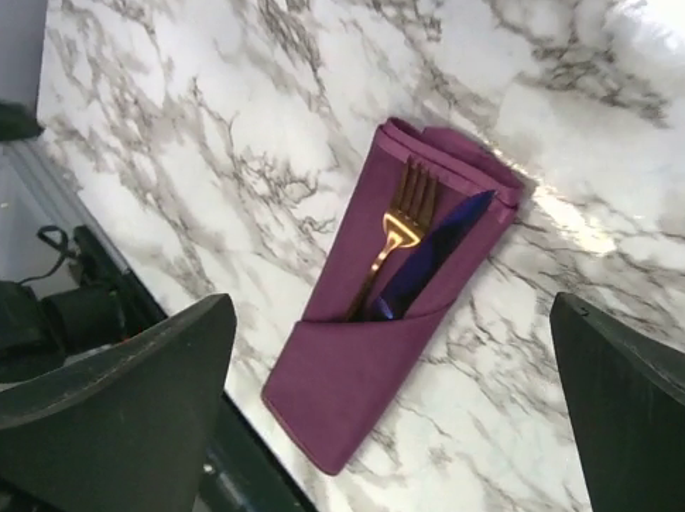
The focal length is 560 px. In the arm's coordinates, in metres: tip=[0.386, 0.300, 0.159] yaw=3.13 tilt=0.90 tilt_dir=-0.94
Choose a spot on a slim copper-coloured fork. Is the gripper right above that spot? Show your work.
Slim copper-coloured fork: pixel (397, 230)
Where the gripper would land: (583, 226)
Error right in the image ≈ -0.102 m
Error up in the image ≈ -0.011 m
Image right, in the arm's axes = (cos(yaw), sin(yaw)) = (cos(3.13), sin(3.13)) = (-1.000, 0.012)
Image up, in the arm's axes = (-sin(yaw), cos(yaw)) = (-0.012, -1.000)
Move = error right · image right + error up · image up = -0.102 · (-1.000, 0.012) + (-0.011) · (-0.012, -1.000) = (0.102, 0.010) m
Target = tip + move = (0.386, 0.300) + (0.102, 0.010) = (0.488, 0.310) m
Distance to move = √(0.102² + 0.010²) = 0.102 m
Lined up (within 0.02 m)? 0.102 ≥ 0.02, so no
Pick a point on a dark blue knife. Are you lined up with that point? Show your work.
Dark blue knife: pixel (435, 256)
Where the gripper would land: (583, 226)
Error right in the image ≈ -0.077 m
Error up in the image ≈ -0.022 m
Image right, in the arm's axes = (cos(yaw), sin(yaw)) = (cos(3.13), sin(3.13)) = (-1.000, 0.012)
Image up, in the arm's axes = (-sin(yaw), cos(yaw)) = (-0.012, -1.000)
Move = error right · image right + error up · image up = -0.077 · (-1.000, 0.012) + (-0.022) · (-0.012, -1.000) = (0.077, 0.021) m
Target = tip + move = (0.386, 0.300) + (0.077, 0.021) = (0.463, 0.321) m
Distance to move = √(0.077² + 0.021²) = 0.080 m
Lined up (within 0.02 m)? 0.080 ≥ 0.02, so no
